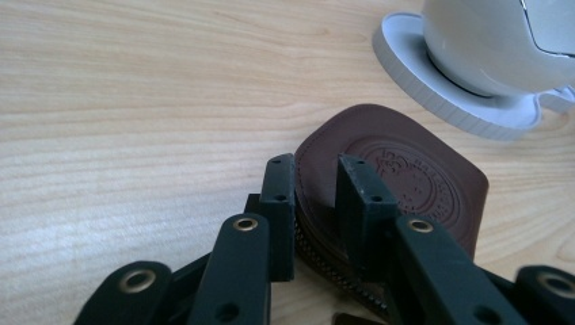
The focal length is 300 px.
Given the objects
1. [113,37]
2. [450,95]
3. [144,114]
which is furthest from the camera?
[450,95]

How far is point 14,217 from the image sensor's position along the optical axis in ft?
0.33

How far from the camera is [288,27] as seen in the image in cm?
24.1

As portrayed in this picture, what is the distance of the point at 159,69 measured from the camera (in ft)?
0.54

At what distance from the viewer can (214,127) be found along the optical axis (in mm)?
153

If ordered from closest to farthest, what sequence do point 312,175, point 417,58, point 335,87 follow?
1. point 312,175
2. point 335,87
3. point 417,58

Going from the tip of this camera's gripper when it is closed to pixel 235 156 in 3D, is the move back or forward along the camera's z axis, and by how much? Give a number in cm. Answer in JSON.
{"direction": "forward", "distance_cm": 3.4}

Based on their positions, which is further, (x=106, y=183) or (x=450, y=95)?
(x=450, y=95)

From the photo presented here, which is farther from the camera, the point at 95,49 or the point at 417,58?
the point at 417,58

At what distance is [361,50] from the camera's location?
0.851ft

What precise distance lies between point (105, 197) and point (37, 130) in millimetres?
43

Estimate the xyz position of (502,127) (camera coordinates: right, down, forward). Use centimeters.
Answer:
(17.1, -2.8, 23.3)

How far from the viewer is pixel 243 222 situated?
7.2 cm

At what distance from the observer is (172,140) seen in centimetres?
14.1

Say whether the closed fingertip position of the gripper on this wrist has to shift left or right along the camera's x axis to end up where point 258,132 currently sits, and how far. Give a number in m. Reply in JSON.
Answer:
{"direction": "left", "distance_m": 0.026}

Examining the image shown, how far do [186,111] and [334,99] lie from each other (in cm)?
10.0

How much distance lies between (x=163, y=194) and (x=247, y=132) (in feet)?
0.18

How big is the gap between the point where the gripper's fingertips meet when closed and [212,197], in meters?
0.05

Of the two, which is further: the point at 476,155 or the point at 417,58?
the point at 417,58

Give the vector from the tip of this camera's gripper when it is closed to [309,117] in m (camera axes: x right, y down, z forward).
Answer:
(0.004, -0.036, 0.070)

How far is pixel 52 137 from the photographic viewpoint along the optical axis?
0.400 ft

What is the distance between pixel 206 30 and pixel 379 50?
148mm

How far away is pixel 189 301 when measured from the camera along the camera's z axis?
0.203 feet

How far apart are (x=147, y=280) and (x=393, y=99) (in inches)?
8.51

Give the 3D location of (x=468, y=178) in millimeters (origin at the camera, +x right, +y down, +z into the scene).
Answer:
(85, 7, 138)

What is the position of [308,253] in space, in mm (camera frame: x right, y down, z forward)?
(7, 29, 94)

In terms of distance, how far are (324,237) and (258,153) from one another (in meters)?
0.07
